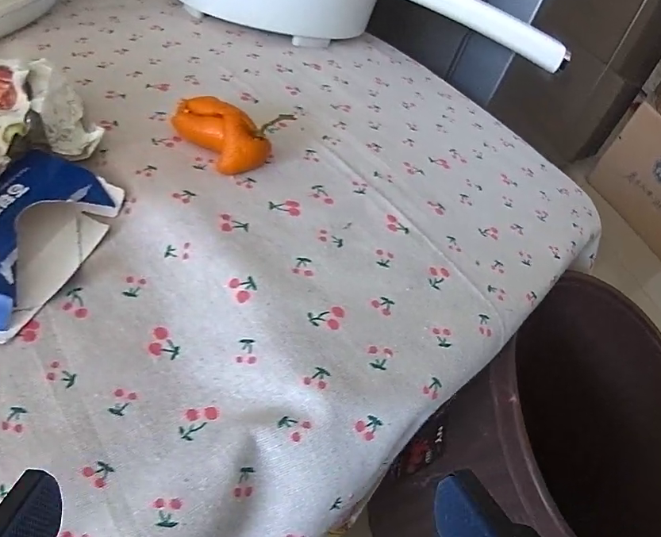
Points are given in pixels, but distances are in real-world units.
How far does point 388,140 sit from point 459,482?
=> Somewhere around 299 millimetres.
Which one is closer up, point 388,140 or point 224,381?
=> It looks like point 224,381 is nearer.
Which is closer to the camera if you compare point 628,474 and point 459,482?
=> Point 459,482.
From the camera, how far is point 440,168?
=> That's 357 millimetres.
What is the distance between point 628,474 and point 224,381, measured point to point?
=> Around 434 millimetres, point to point.
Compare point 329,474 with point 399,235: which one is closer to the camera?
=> Point 329,474 is closer to the camera.
